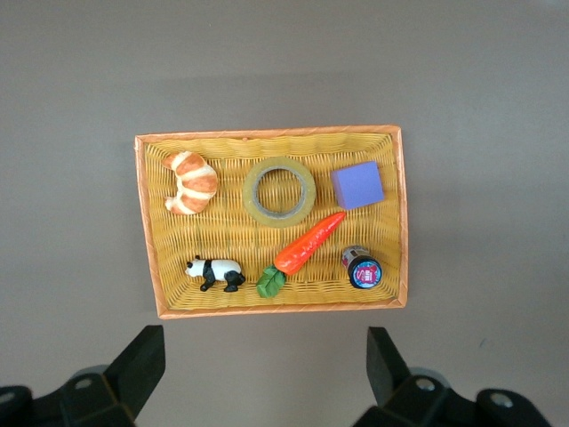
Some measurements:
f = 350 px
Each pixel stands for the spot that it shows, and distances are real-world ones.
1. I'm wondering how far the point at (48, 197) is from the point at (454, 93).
Around 696 mm.
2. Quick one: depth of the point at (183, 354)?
Around 613 mm.
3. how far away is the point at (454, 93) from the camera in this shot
Around 567 mm.
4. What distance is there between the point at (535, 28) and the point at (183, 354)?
Around 809 mm.
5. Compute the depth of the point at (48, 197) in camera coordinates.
Around 569 mm.
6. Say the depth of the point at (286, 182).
Around 576 mm.
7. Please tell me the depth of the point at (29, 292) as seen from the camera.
Around 589 mm.
